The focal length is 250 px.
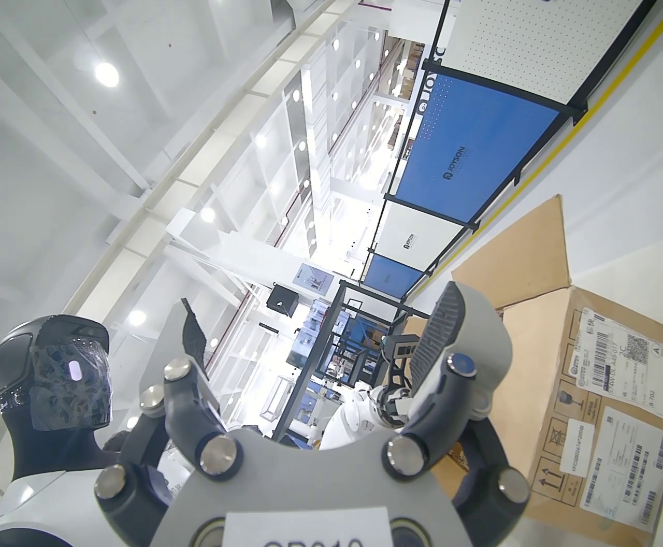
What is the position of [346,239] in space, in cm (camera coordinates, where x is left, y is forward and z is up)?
(-57.9, 664.3, 82.5)

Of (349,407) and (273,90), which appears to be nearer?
(349,407)

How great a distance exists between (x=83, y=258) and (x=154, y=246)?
96.4 centimetres

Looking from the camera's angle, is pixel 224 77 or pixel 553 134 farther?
pixel 224 77

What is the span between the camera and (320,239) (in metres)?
6.706

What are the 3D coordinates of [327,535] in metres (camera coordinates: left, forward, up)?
(-0.001, 0.047, -0.052)

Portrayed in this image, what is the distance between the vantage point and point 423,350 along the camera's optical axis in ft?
0.311

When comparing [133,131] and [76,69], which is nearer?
[76,69]

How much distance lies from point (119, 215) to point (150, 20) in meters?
2.362

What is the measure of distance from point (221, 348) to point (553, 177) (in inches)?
224.27

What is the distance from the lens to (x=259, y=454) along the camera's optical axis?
0.061 m

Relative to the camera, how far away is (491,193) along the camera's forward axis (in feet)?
8.104

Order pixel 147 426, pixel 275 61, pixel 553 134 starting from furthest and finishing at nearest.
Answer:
pixel 275 61
pixel 553 134
pixel 147 426

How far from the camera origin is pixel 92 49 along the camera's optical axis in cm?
233.1

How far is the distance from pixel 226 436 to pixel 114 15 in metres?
4.219

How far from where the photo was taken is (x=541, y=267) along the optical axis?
29.3cm

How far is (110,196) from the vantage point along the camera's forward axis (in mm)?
3064

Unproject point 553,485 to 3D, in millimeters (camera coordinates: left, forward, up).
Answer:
(-212, 205, -195)

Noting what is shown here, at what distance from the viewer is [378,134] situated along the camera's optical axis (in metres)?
6.522

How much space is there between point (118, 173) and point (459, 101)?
3914 mm

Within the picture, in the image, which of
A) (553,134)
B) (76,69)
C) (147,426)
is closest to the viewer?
(147,426)

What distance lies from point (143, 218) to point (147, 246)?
0.419 metres

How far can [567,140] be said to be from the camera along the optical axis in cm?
164.4
